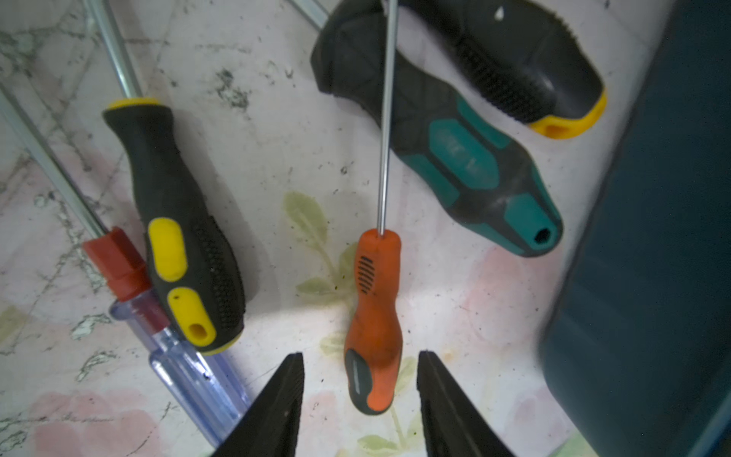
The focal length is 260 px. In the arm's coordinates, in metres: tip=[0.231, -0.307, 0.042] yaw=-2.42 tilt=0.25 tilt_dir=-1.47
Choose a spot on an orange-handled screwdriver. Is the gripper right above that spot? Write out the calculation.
Orange-handled screwdriver: at (374, 340)
Spot straight below the gripper: (359, 353)
Gap right in the image ≈ 0.005 m
Gap up in the image ≈ 0.006 m
Image right, in the arm's axes = (cos(yaw), sin(yaw)) = (cos(-2.42), sin(-2.42)) = (-0.751, -0.661)
Image up, in the arm's axes = (-sin(yaw), cos(yaw)) = (0.661, -0.751)
Move = gap right × image right + gap up × image up = 0.005 × (-0.751, -0.661) + 0.006 × (0.661, -0.751) = (0.000, -0.008) m
New position = tip + move = (0.231, -0.307) + (0.000, -0.008) = (0.231, -0.315) m
Length of the move = √(0.000² + (-0.008)²) = 0.008 m
Lined up (within 0.02 m)? 0.008 < 0.02, so yes
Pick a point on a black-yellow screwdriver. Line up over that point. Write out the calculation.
Black-yellow screwdriver: at (191, 261)
Spot straight below the gripper: (359, 353)
Gap right in the image ≈ -0.056 m
Gap up in the image ≈ 0.040 m
Image right, in the arm's axes = (cos(yaw), sin(yaw)) = (cos(-2.42), sin(-2.42)) = (-0.751, -0.661)
Image up, in the arm's axes = (-sin(yaw), cos(yaw)) = (0.661, -0.751)
Move = gap right × image right + gap up × image up = -0.056 × (-0.751, -0.661) + 0.040 × (0.661, -0.751) = (0.068, 0.007) m
New position = tip + move = (0.231, -0.307) + (0.068, 0.007) = (0.299, -0.300) m
Length of the move = √(0.068² + 0.007²) = 0.068 m
Lined up already (within 0.02 m)? 0.068 ≥ 0.02, so no
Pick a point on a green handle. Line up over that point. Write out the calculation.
Green handle: at (476, 167)
Spot straight below the gripper: (359, 353)
Gap right in the image ≈ 0.035 m
Gap up in the image ≈ 0.069 m
Image right, in the arm's axes = (cos(yaw), sin(yaw)) = (cos(-2.42), sin(-2.42)) = (-0.751, -0.661)
Image up, in the arm's axes = (-sin(yaw), cos(yaw)) = (0.661, -0.751)
Move = gap right × image right + gap up × image up = 0.035 × (-0.751, -0.661) + 0.069 × (0.661, -0.751) = (0.019, -0.075) m
New position = tip + move = (0.231, -0.307) + (0.019, -0.075) = (0.250, -0.382) m
Length of the move = √(0.019² + (-0.075)²) = 0.077 m
Lined up already (within 0.02 m)? 0.077 ≥ 0.02, so no
